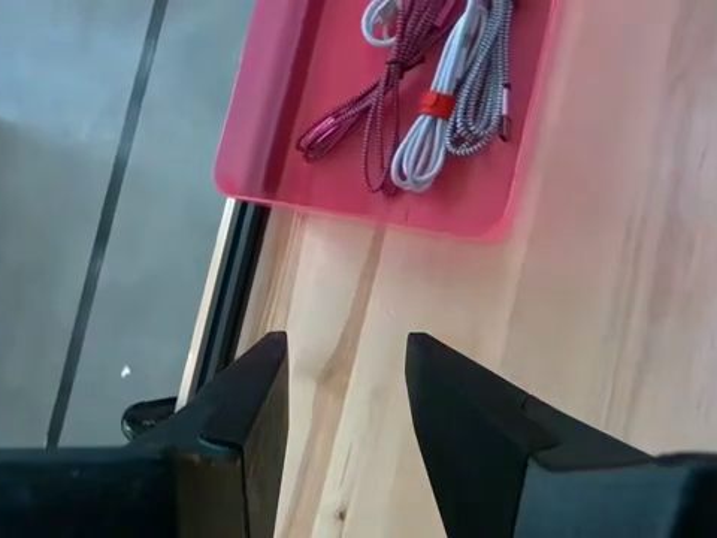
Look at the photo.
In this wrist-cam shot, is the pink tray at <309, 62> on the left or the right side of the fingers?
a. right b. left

b

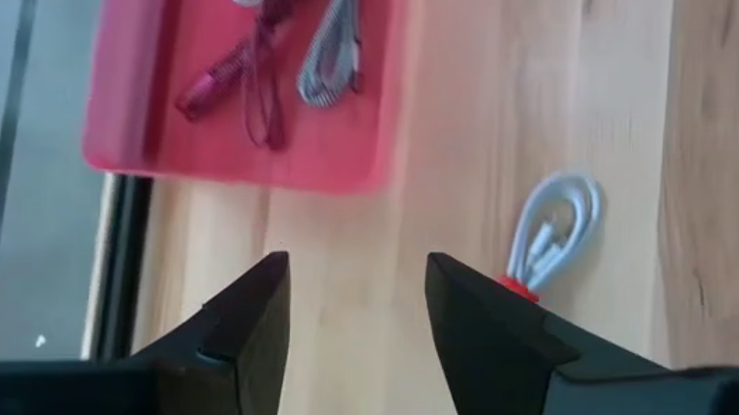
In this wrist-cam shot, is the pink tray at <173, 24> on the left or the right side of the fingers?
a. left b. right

a

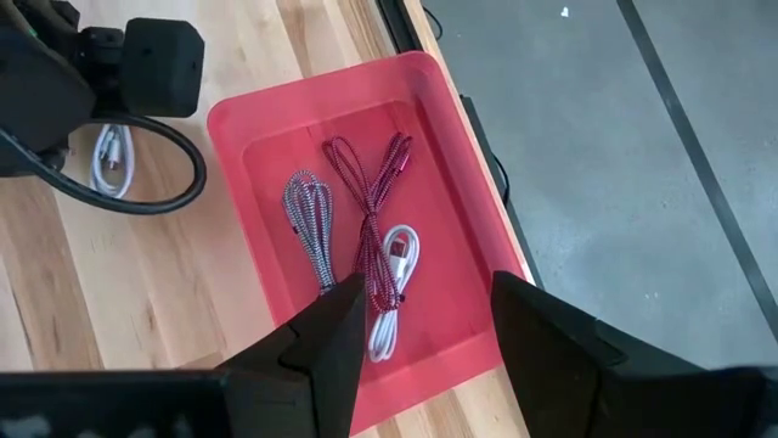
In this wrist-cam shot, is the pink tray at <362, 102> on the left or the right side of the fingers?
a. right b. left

b

